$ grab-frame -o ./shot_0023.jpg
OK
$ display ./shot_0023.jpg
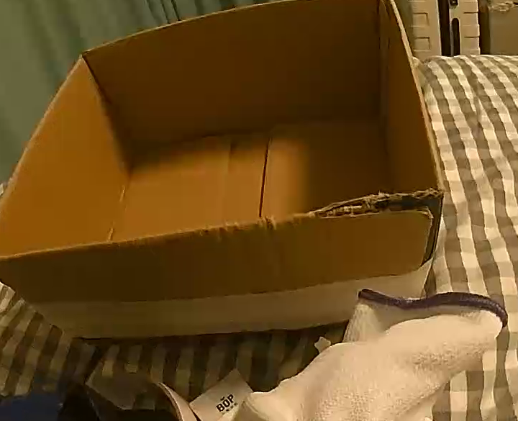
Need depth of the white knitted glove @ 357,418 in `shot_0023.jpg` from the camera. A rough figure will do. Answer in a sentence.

It's about 0.11 metres away.

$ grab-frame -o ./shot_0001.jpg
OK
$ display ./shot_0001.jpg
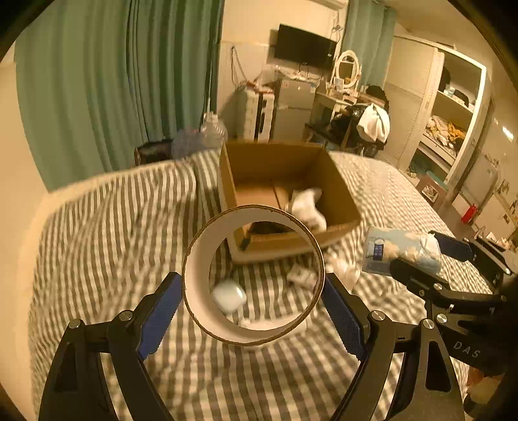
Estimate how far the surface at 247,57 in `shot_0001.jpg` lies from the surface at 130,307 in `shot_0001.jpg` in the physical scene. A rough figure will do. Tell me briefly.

Somewhere around 2.00 metres.

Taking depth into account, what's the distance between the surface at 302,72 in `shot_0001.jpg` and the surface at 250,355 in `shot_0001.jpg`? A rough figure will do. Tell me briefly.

2.14 metres

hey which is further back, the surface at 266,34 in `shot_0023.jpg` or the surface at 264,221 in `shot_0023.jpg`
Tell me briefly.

The surface at 266,34 in `shot_0023.jpg`, I'd say.

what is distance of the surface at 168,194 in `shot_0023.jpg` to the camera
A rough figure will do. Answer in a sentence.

It's about 0.31 metres away.

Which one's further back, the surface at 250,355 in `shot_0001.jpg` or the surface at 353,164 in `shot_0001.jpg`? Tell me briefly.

The surface at 353,164 in `shot_0001.jpg`.

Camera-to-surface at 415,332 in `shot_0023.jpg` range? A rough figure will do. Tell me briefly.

Roughly 0.13 metres from the viewpoint.

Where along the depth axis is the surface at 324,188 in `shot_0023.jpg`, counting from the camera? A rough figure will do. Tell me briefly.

Looks like 0.28 metres.

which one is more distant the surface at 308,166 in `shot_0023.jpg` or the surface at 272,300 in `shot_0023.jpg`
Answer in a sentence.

The surface at 308,166 in `shot_0023.jpg` is the more distant one.

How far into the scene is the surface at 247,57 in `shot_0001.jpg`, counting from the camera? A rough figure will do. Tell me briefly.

Looks like 1.41 metres.

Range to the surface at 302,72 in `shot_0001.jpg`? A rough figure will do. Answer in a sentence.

I'd say 1.55 metres.

